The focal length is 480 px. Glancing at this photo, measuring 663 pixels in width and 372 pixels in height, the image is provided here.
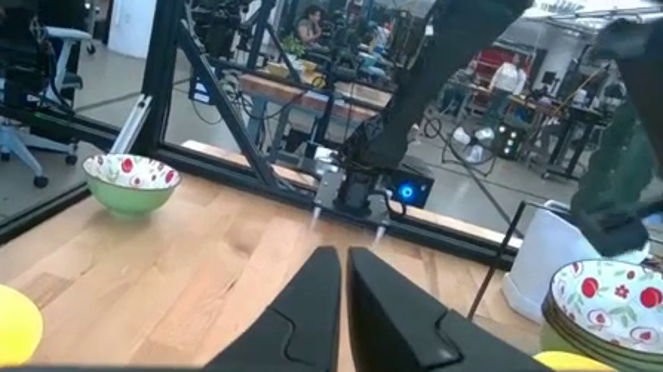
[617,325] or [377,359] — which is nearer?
[377,359]

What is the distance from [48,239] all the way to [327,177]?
0.436 meters

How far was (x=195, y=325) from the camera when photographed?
422 mm

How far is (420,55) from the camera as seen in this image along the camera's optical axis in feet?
2.055

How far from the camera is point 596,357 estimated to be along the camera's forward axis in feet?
1.251

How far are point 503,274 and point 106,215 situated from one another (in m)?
0.579

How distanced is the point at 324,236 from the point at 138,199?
0.265m

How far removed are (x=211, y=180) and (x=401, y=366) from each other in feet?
2.488

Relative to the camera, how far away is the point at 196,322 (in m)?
0.427

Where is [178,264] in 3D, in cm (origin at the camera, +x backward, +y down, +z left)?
(-50.9, 8.6, 16.7)

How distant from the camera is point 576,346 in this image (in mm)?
392

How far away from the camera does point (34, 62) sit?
0.797 m

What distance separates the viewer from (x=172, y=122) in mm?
859

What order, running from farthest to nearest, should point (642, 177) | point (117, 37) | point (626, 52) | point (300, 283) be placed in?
point (117, 37) > point (642, 177) > point (626, 52) > point (300, 283)

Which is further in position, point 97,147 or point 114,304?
point 97,147

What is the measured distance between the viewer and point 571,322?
402 mm

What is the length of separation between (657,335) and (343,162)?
1.550 ft

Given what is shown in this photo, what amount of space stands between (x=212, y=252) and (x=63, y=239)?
0.163m

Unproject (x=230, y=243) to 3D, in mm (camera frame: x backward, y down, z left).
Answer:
(-594, 73, 128)

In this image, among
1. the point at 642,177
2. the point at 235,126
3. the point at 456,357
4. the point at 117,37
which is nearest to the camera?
the point at 456,357

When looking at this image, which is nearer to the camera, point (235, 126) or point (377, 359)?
point (377, 359)

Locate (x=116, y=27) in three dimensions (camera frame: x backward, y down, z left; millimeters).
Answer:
(-3816, -1308, 1773)

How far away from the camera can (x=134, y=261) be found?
49.0cm
